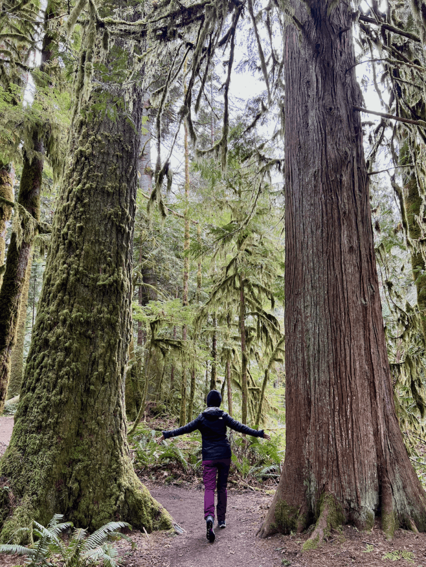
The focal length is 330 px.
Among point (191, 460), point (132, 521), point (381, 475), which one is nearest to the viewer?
point (381, 475)

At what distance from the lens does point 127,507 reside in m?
3.70

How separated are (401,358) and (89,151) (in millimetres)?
6891

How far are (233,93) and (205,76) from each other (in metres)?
8.95

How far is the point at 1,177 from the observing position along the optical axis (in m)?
8.53

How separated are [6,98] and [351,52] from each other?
6559 millimetres

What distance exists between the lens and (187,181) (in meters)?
11.3

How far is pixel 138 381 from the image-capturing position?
1119cm

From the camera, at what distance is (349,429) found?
3.22 m

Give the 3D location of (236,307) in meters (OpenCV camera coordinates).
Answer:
(0.66, 0.68, 9.36)

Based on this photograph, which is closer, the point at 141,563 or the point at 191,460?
the point at 141,563

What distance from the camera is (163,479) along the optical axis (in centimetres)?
650

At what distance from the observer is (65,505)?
3434mm

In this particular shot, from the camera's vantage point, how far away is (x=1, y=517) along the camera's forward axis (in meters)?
3.18

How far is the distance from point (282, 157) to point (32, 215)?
633 cm

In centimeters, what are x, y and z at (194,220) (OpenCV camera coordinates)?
(-59, -209, 1093)

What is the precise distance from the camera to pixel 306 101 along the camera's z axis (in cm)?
411

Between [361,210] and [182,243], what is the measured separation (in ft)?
34.4

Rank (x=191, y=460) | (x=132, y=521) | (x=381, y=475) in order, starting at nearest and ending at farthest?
1. (x=381, y=475)
2. (x=132, y=521)
3. (x=191, y=460)

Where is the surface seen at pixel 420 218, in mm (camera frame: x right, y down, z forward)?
(3665, -1153, 5883)

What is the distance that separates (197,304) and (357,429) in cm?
591

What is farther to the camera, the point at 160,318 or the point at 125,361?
the point at 160,318

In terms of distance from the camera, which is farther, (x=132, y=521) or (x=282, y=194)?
(x=282, y=194)
